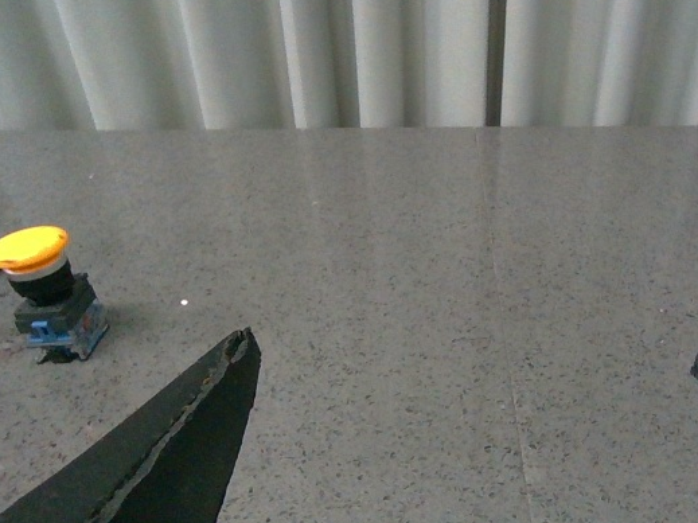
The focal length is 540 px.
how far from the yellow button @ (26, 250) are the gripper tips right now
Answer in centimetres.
29 centimetres
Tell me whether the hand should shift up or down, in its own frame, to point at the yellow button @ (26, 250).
down
